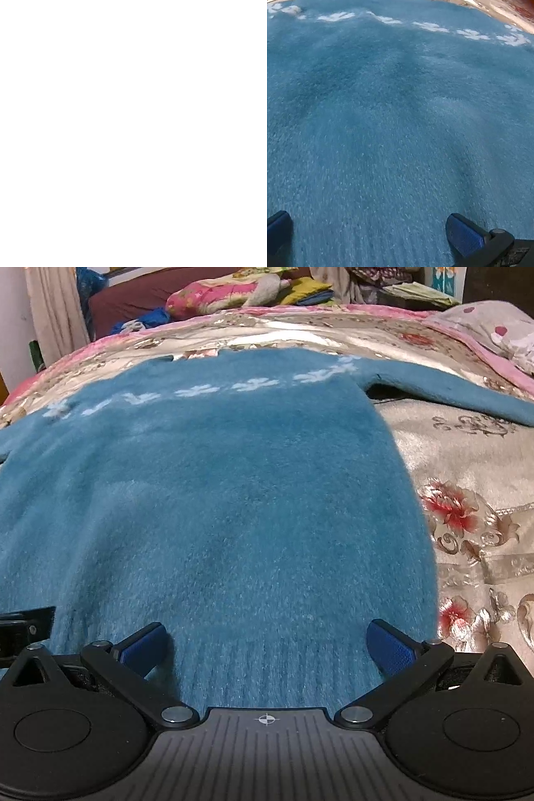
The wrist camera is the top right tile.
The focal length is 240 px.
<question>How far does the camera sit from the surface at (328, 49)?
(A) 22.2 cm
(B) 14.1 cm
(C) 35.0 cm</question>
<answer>A</answer>
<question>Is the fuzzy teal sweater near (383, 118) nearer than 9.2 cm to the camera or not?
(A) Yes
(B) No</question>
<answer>B</answer>
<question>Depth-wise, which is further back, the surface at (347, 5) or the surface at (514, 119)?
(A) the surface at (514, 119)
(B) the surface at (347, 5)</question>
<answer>B</answer>
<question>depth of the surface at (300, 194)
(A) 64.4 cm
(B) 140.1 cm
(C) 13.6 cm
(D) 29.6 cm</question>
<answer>C</answer>
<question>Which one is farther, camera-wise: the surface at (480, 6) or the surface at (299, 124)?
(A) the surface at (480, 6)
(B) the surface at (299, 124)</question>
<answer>A</answer>
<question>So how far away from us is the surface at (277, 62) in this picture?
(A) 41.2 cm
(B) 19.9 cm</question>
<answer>B</answer>
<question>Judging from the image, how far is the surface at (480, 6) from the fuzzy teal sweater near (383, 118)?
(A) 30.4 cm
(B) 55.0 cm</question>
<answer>B</answer>
